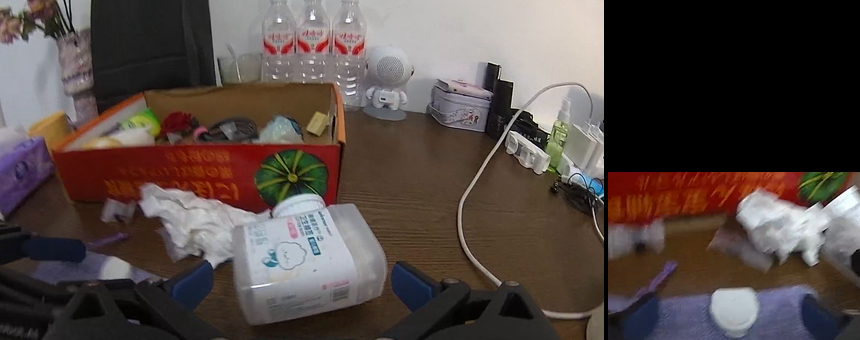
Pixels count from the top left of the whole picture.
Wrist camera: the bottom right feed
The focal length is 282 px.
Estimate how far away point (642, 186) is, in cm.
18.9
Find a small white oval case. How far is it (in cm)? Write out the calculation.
Pixel: (734, 311)
Opposite edges: (709, 313), (758, 313)
Size in pixels = 758 − 709 = 49 px
Physical size ≈ 2.8 cm
Depth = focal length × physical size / size in pixels = 282 × 2.8 / 49 = 16.1 cm
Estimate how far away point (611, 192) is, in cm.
18.3
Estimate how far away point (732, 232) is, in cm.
22.3
